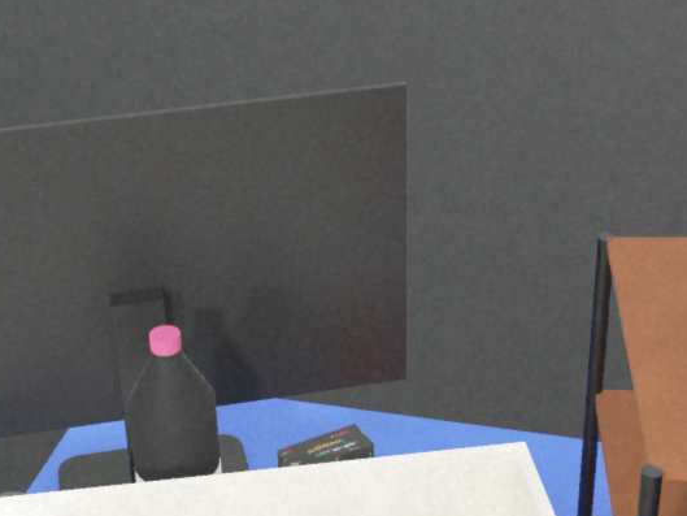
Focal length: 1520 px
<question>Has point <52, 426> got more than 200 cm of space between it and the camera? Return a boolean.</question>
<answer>false</answer>
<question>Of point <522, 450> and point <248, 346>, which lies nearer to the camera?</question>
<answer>point <522, 450></answer>
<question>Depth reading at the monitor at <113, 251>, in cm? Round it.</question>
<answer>157</answer>
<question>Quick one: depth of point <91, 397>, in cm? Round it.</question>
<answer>165</answer>
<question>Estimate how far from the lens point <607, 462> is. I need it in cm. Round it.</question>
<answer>147</answer>
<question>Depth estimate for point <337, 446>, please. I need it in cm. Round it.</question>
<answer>150</answer>
